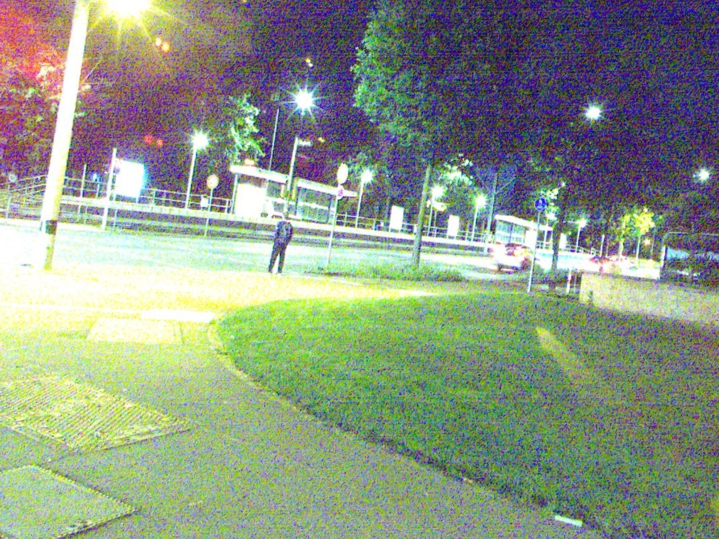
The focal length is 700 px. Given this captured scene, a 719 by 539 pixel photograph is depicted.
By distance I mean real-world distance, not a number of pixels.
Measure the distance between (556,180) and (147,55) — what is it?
4985 cm

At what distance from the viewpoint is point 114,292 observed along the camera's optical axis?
11.3m

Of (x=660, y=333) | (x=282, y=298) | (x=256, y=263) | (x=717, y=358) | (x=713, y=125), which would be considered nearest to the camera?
(x=717, y=358)

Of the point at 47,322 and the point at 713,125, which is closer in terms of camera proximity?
the point at 47,322

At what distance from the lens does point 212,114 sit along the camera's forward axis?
59407 millimetres

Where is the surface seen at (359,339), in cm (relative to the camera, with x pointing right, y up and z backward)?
(0, -70, -736)

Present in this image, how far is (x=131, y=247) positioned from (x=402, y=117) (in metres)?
10.2

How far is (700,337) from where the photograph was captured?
6.66 meters

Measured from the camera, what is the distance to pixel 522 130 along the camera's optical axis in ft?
80.1

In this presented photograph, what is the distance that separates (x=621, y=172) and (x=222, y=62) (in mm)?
35349

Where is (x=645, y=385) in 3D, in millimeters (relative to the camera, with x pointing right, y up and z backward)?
(2346, -917, -5662)

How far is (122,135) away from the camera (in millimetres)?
71168

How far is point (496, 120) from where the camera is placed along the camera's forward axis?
23.0 m

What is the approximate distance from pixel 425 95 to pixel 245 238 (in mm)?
17577

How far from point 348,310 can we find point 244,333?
5.81 ft

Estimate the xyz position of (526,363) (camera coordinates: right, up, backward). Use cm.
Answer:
(148, -81, -619)

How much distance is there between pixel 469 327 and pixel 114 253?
15567 millimetres

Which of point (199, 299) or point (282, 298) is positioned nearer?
point (199, 299)

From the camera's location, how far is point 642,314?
7876 millimetres

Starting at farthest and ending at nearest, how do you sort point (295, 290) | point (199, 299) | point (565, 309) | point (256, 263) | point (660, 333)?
point (256, 263) > point (295, 290) > point (199, 299) > point (565, 309) > point (660, 333)

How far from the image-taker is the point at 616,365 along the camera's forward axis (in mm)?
6094

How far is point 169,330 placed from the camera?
27.5 ft
